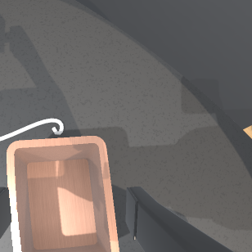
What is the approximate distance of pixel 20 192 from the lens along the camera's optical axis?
16.7 centimetres

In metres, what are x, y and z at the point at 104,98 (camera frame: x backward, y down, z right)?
(-0.276, -0.033, -0.026)

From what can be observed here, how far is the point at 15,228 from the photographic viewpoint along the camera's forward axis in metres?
0.14

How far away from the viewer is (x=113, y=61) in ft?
0.97

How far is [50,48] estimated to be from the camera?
278 mm

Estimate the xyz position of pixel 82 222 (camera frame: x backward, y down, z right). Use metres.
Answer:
(-0.221, 0.101, -0.043)

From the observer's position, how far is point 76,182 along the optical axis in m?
0.23

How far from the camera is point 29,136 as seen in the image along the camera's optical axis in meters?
0.24

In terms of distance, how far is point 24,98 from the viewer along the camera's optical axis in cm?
24.8

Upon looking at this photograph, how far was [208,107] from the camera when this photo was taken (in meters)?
0.32

